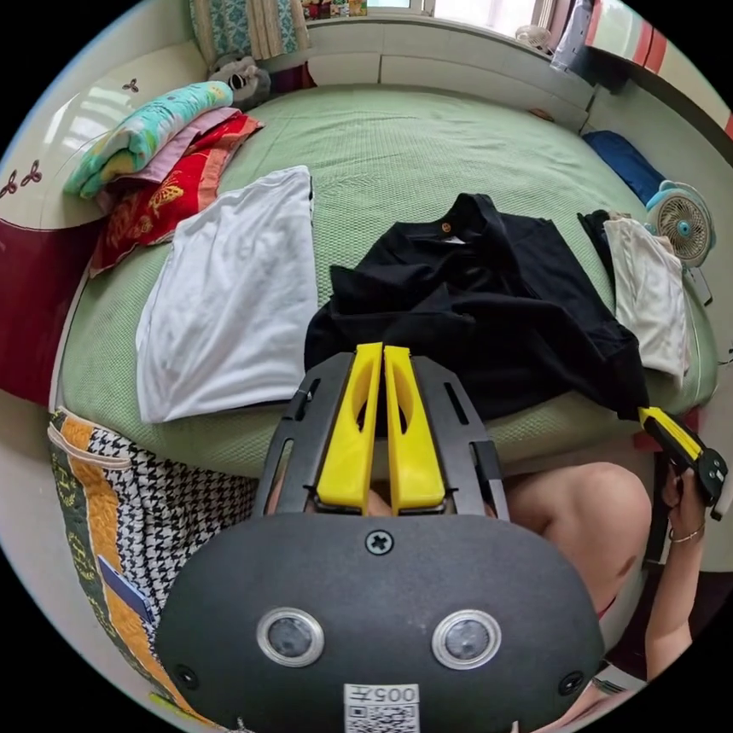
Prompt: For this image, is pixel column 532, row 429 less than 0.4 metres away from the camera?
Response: yes

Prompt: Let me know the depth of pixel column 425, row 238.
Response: 0.350 metres.

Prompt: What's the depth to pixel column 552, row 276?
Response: Maybe 0.341 metres.

